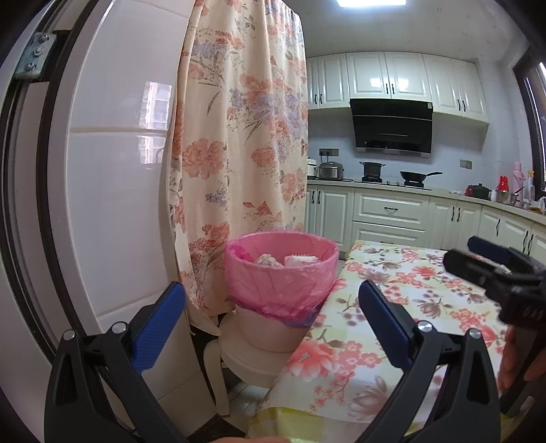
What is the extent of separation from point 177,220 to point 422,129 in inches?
91.36

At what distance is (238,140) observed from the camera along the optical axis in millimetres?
537

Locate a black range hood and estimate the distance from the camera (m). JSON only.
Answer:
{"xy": [392, 126], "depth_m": 1.769}

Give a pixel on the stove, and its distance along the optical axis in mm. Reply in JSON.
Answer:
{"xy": [395, 184], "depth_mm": 1720}

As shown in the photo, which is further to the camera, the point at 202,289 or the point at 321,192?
the point at 321,192

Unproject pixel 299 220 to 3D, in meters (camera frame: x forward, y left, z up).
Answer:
(0.881, -0.116, 0.017)

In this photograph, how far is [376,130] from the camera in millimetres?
1900

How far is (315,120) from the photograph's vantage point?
2438mm

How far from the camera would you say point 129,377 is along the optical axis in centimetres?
4.2

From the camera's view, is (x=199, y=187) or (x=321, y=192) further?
(x=321, y=192)

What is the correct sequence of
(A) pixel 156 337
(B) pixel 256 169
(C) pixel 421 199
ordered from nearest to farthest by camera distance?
(A) pixel 156 337 → (B) pixel 256 169 → (C) pixel 421 199

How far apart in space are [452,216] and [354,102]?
1481 mm

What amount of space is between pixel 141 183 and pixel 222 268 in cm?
27.5

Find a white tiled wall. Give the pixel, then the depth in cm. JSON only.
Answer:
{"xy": [113, 187], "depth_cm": 26.2}

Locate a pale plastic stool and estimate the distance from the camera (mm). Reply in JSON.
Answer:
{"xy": [239, 358], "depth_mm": 374}

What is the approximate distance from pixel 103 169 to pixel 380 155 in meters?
2.488

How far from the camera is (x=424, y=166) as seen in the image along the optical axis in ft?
6.035

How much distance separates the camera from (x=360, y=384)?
0.180 m

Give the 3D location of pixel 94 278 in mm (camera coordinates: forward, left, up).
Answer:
(243, 289, -88)

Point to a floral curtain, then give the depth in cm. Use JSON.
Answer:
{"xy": [239, 136], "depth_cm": 53.8}

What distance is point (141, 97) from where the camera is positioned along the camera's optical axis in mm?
264

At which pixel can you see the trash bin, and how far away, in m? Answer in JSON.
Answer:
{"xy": [282, 286], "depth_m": 0.333}

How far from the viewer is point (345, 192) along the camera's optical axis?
1902mm
